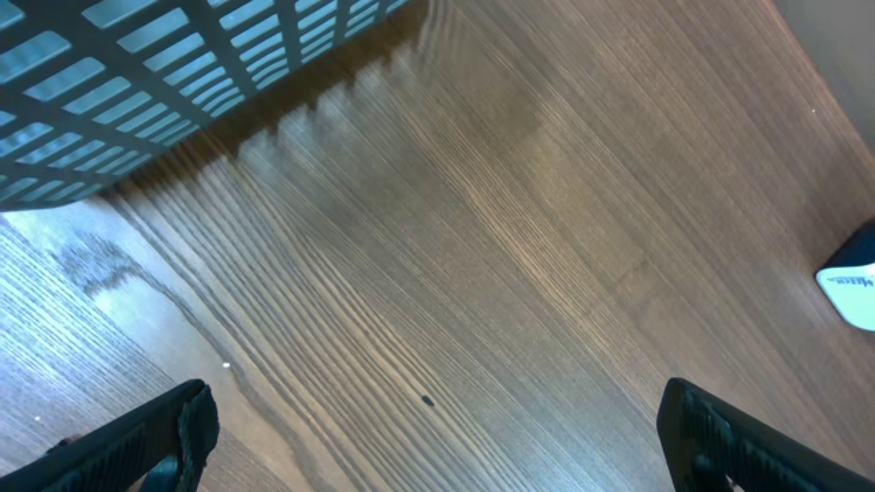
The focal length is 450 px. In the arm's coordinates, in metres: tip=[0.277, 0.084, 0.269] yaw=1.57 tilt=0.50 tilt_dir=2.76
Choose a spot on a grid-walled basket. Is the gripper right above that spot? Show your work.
Grid-walled basket: at (126, 70)
Going straight down, the gripper lands at: (369, 288)
Gap right in the picture ≈ -0.109 m
Gap up in the picture ≈ 0.105 m
Picture right, in the arm's axes = (cos(yaw), sin(yaw)) = (cos(1.57), sin(1.57)) = (0.001, 1.000)
Picture up, in the arm's axes = (-sin(yaw), cos(yaw)) = (-1.000, 0.001)
Move = gap right × picture right + gap up × picture up = -0.109 × (0.001, 1.000) + 0.105 × (-1.000, 0.001) = (-0.105, -0.109) m
Target = tip + move = (0.277, 0.084) + (-0.105, -0.109) = (0.172, -0.025) m
Distance to move = √((-0.105)² + (-0.109)²) = 0.151 m
Lined up (within 0.02 m)? 0.151 ≥ 0.02, so no
